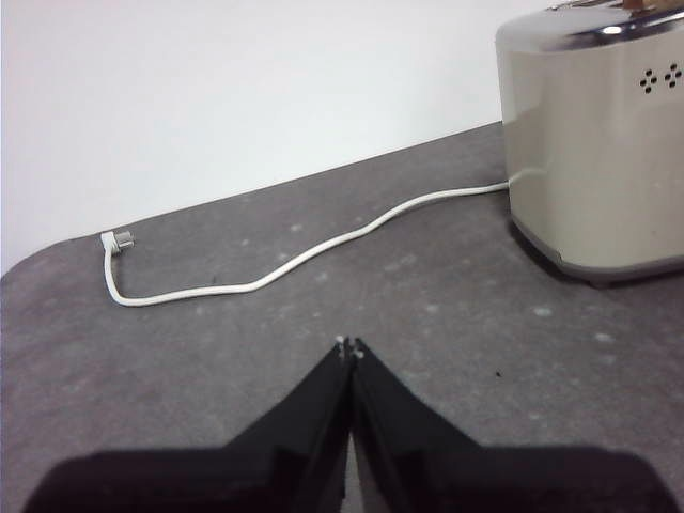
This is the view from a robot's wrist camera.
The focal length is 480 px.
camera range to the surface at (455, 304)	39.2 centimeters.
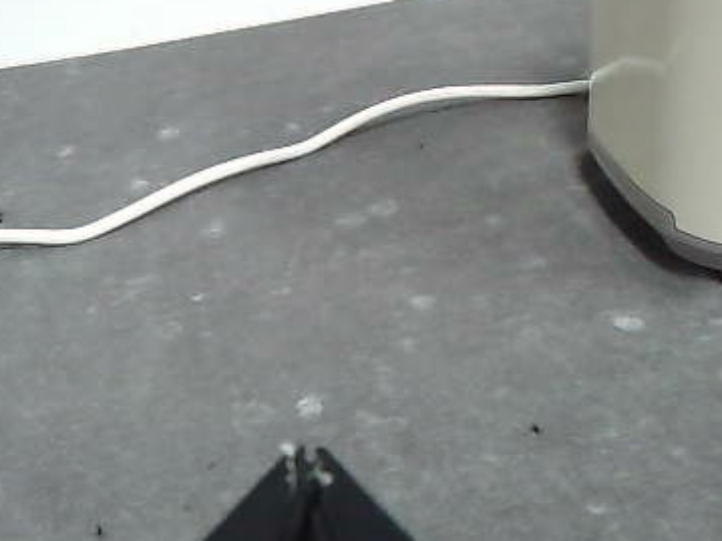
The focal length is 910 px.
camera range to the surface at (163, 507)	30.2 centimeters.
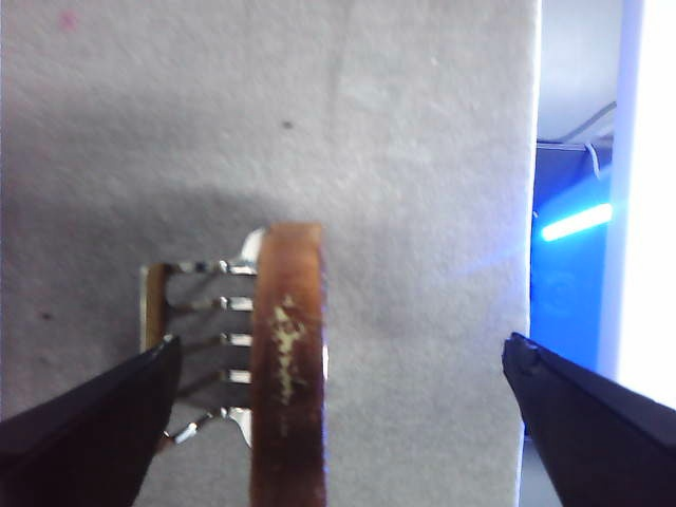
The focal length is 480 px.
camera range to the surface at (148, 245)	26.0 centimeters.
